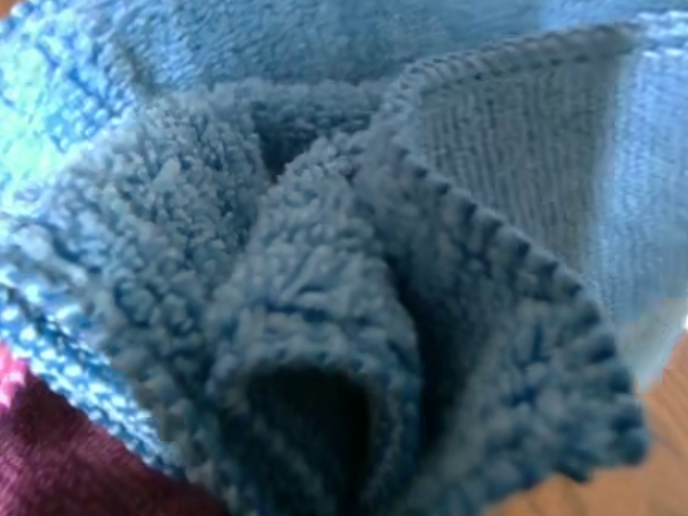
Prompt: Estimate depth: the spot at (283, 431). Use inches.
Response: 2.5

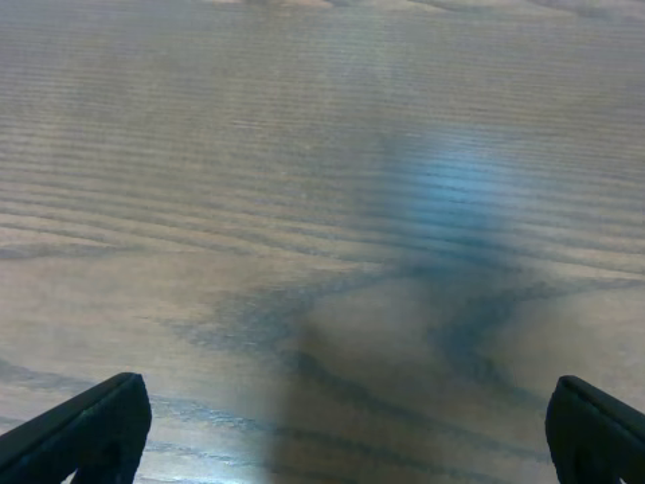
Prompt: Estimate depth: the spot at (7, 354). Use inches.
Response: 8.0

